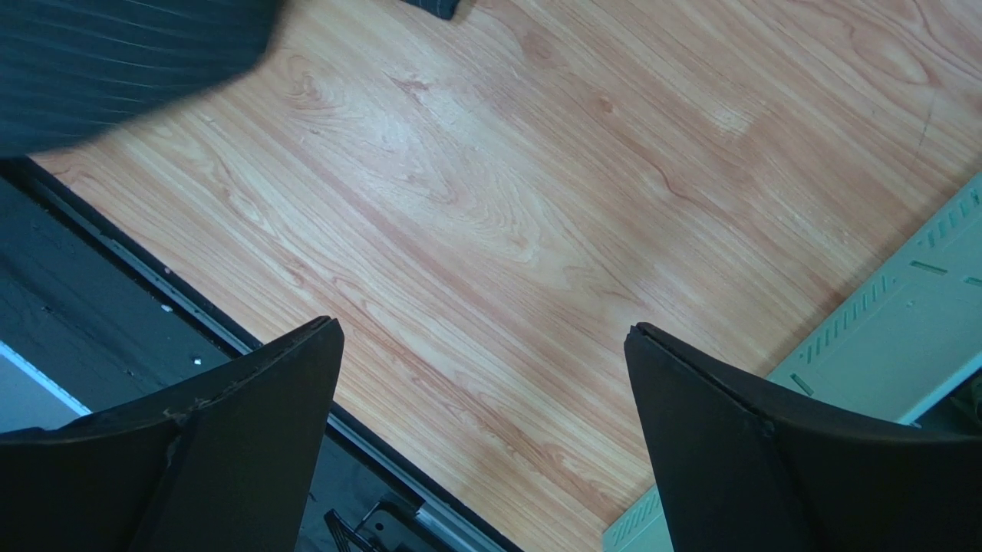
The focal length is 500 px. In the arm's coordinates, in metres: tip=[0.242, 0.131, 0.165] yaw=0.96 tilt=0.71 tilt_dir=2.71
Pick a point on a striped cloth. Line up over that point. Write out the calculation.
Striped cloth: at (116, 57)
Going straight down, the gripper lands at: (525, 255)
Gap right in the image ≈ -0.247 m
Gap up in the image ≈ 0.120 m
Image right, in the arm's axes = (cos(yaw), sin(yaw)) = (cos(0.96), sin(0.96)) = (0.574, 0.819)
Image up, in the arm's axes = (-sin(yaw), cos(yaw)) = (-0.819, 0.574)
Move = gap right * image right + gap up * image up = -0.247 * (0.574, 0.819) + 0.120 * (-0.819, 0.574) = (-0.240, -0.133) m
Goal = tip + move = (0.242, 0.131) + (-0.240, -0.133) = (0.002, -0.002) m
Length of the move = sqrt((-0.240)^2 + (-0.133)^2) = 0.274 m
Lined up already (within 0.02 m)? 0.274 >= 0.02, so no
